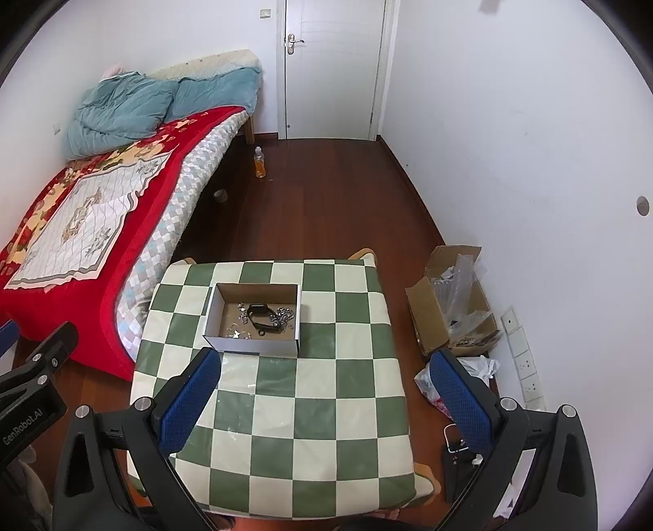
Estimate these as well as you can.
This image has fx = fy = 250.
**Does the point at [479, 103] lie beyond 170 centimetres of the camera? Answer yes or no.**
No.

**Which is at less depth: the point at [346, 74] or the point at [434, 360]?**
The point at [434, 360].

**between the point at [217, 100] and the point at [309, 262] which is further from camera**
The point at [217, 100].

**Range to the point at [238, 477]? A rough figure will do. Write numbers in words.**
Thirty-two centimetres.

